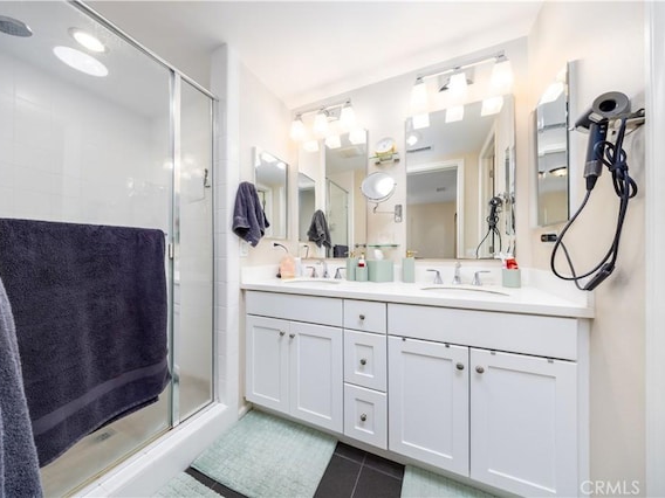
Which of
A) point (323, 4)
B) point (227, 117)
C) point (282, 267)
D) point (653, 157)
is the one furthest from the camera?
point (282, 267)

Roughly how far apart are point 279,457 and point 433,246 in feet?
4.62

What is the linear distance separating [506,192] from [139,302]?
75.8 inches

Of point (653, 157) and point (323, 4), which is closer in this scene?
point (653, 157)

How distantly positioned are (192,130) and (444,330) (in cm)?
167

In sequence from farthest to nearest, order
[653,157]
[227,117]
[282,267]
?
[282,267]
[227,117]
[653,157]

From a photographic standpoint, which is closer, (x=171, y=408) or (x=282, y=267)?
(x=171, y=408)

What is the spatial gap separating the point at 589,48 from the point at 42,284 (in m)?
1.98

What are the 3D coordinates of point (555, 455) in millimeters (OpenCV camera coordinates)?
(771, 714, 841)

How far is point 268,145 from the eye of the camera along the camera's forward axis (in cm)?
175

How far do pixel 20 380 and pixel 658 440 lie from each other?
1.30 metres

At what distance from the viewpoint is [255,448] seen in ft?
3.98

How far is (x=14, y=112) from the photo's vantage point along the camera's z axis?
1.16 metres

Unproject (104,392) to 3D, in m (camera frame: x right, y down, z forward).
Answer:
(-0.86, 0.54, 0.91)

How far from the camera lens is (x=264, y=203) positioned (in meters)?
1.67

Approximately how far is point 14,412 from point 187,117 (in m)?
1.42

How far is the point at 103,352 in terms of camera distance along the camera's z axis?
914mm

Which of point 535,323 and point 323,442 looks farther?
point 323,442

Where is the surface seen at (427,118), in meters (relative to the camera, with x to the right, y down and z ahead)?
(0.61, -0.83, 1.55)

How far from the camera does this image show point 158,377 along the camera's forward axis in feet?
3.46

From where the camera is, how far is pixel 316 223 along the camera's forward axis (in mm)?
1850

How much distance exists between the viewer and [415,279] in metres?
1.52

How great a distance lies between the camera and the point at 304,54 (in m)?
1.47
